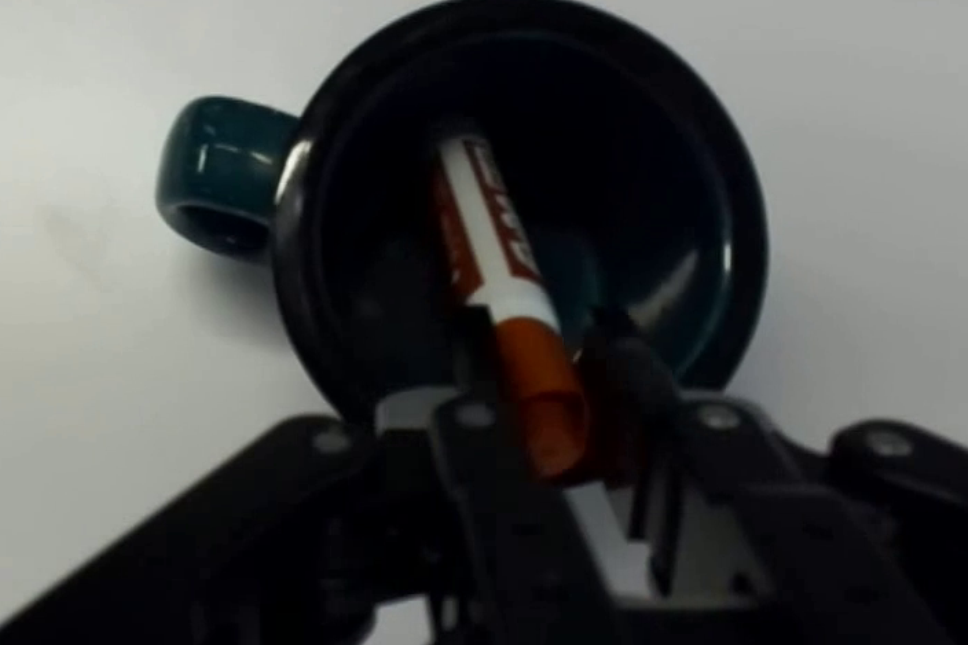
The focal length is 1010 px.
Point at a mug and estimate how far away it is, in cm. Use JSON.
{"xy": [290, 189], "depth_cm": 20.6}
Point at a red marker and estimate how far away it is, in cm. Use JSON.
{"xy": [498, 282], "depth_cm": 19.3}
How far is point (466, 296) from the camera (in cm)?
19.5
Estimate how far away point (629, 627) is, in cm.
9.1
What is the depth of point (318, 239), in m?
0.206
